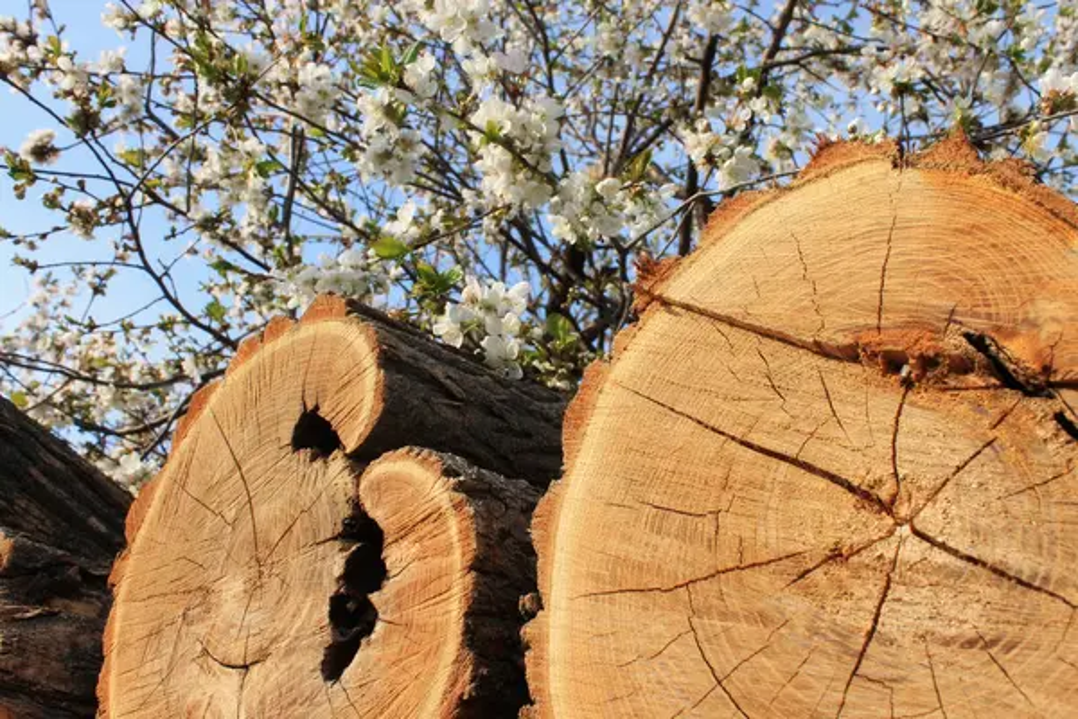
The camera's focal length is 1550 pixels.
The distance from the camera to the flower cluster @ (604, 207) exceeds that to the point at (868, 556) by 492 millimetres.
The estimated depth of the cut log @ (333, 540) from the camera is 795 millimetres.
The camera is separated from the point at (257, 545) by 830 millimetres.
